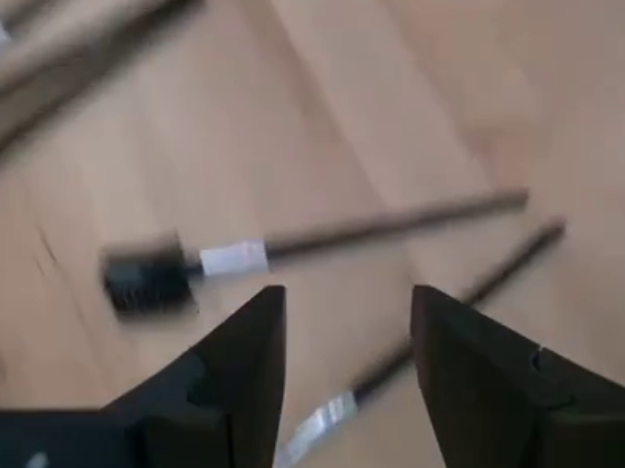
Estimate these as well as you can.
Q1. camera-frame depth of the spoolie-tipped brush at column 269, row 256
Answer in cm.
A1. Estimated at 16.8 centimeters.

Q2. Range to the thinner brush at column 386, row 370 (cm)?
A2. 16.3 centimeters, roughly.

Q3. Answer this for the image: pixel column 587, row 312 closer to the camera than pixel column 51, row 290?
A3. no

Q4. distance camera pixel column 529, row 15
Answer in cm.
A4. Roughly 23.5 centimeters from the viewpoint.

